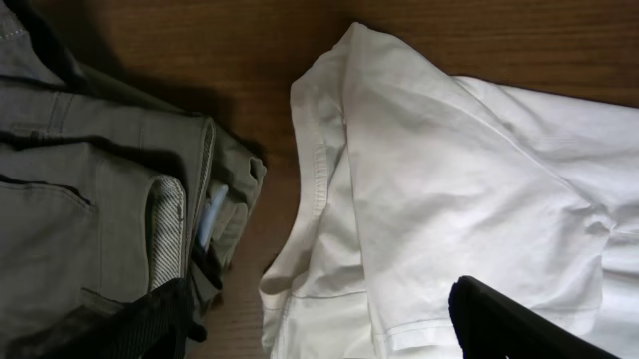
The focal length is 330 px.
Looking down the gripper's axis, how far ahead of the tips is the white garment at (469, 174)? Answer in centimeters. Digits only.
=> 15.5
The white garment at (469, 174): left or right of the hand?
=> right
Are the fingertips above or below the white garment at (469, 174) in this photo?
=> below
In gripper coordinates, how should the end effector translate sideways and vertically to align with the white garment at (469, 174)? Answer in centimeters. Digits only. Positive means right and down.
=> 11.4, 3.4
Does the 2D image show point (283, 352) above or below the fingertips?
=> below
